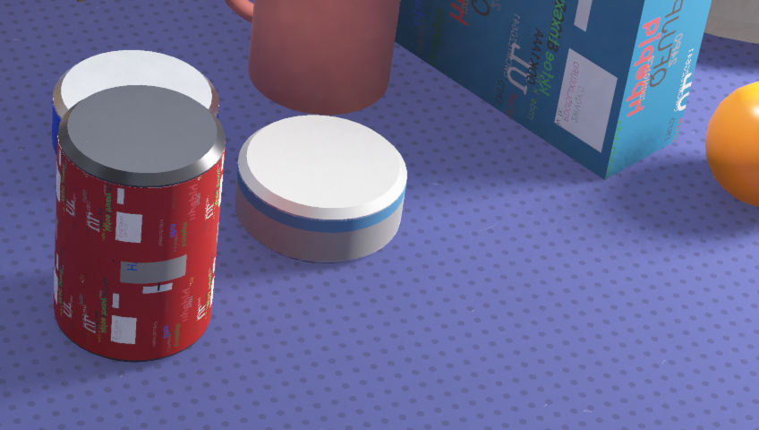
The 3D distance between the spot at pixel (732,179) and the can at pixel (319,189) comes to 223 mm.
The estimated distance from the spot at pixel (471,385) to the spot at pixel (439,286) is 72 mm.
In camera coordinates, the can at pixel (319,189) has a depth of 1043 mm.
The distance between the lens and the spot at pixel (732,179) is 1106 mm.
